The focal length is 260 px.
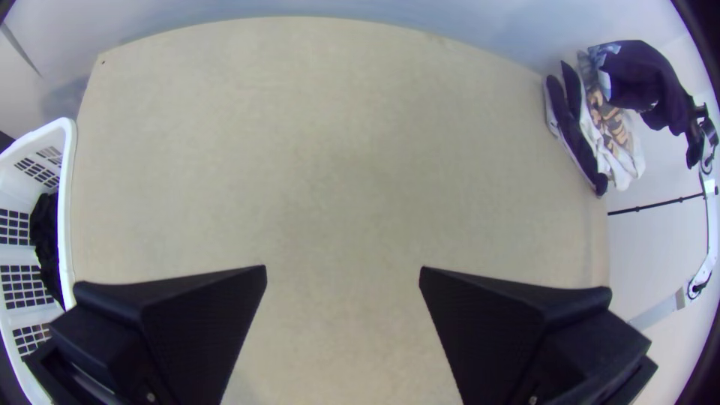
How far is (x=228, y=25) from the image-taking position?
287 mm

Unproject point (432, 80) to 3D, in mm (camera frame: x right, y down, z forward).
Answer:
(139, -195, 347)

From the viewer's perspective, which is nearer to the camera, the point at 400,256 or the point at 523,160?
the point at 400,256

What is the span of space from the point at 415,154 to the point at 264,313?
261 mm

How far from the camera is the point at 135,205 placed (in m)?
0.230

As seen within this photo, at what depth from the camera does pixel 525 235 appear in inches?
13.72

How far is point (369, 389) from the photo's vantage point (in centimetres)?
26.0

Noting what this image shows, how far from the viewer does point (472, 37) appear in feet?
1.581

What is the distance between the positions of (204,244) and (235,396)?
18.5 centimetres

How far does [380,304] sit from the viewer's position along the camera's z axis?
0.279 meters

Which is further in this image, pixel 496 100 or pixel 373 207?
pixel 496 100

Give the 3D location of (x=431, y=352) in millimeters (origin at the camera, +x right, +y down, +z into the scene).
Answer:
(117, 190, 284)

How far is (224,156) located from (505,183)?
0.399 meters

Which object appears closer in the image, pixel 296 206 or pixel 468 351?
pixel 468 351

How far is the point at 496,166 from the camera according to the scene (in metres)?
0.351

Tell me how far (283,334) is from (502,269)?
318mm

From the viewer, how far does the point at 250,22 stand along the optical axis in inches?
11.63
